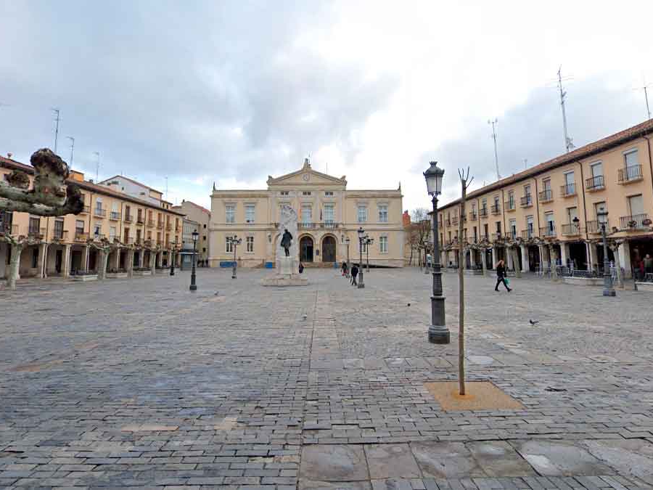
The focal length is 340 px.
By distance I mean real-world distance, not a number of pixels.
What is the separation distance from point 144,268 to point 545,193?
134ft

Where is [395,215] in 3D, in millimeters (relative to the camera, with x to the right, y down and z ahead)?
(10621, -4713, 55015)

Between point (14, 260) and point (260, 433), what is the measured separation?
78.1 ft

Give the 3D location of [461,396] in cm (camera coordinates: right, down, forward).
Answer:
(151, 172, 402)

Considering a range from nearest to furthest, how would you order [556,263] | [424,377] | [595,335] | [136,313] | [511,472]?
1. [511,472]
2. [424,377]
3. [595,335]
4. [136,313]
5. [556,263]

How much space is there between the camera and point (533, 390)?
430 centimetres

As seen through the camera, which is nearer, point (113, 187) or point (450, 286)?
point (450, 286)

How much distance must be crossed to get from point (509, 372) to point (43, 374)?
6521 mm

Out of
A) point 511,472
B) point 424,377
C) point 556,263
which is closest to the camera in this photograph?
point 511,472

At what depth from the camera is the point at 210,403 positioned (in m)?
3.73

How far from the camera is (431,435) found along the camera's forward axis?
3.15 m

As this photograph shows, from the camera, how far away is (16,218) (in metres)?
24.6

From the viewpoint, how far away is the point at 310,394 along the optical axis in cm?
404

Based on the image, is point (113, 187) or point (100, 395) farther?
point (113, 187)

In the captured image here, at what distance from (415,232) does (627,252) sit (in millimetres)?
38481

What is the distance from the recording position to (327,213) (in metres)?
54.8

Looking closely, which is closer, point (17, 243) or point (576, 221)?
point (17, 243)

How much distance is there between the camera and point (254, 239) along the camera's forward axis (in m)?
53.4

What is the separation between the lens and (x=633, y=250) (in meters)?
26.2

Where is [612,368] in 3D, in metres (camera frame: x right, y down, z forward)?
(4.05, 1.76, 5.22)

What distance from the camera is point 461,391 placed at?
408 centimetres

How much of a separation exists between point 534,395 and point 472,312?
22.4 ft

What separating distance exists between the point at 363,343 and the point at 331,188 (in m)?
49.4
